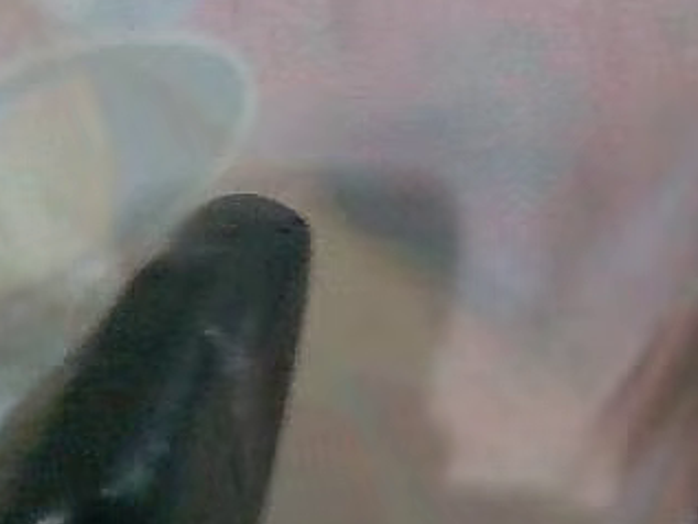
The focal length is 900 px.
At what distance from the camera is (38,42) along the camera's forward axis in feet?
0.43

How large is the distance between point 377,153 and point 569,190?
0.03 m

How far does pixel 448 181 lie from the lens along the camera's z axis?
0.11 m

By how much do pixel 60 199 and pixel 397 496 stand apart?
0.07 m

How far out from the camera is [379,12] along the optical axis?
105 mm

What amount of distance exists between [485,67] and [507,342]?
0.04 m

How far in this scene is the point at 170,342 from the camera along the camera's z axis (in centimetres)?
7.0

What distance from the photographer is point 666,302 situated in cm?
10.2

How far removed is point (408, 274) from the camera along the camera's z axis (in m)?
0.12

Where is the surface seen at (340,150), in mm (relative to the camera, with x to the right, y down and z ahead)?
(-1, -14, 116)

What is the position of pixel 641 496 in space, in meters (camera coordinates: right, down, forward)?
(0.038, 0.031, 0.114)

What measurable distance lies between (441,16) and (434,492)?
67 millimetres

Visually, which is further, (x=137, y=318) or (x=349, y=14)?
(x=349, y=14)

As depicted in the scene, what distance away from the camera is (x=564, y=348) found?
112 mm

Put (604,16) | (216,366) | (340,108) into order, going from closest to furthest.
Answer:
(216,366), (604,16), (340,108)

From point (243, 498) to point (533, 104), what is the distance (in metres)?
0.05

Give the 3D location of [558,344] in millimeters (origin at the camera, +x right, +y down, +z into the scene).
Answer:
(27, 11, 112)

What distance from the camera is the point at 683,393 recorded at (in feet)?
0.34

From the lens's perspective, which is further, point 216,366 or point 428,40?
point 428,40

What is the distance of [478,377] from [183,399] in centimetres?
6.1

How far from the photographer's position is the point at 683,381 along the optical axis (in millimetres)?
104

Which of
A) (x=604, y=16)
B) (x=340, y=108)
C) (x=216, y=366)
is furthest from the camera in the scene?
(x=340, y=108)
